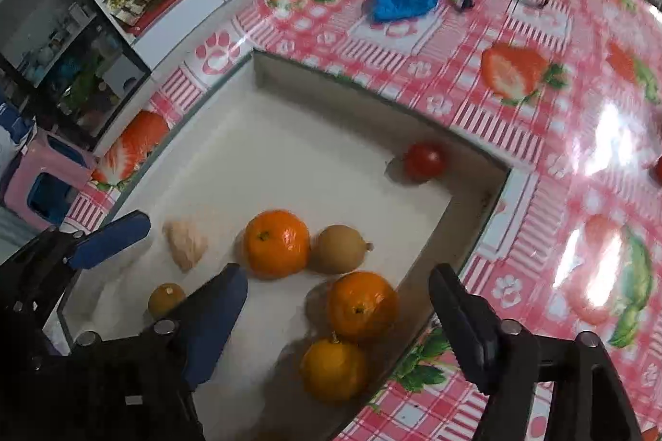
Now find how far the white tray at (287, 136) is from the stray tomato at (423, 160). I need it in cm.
10 cm.

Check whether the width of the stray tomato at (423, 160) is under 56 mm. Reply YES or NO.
YES.

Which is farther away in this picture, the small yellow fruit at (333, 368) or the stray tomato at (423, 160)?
The stray tomato.

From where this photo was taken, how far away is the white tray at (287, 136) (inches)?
8 in.

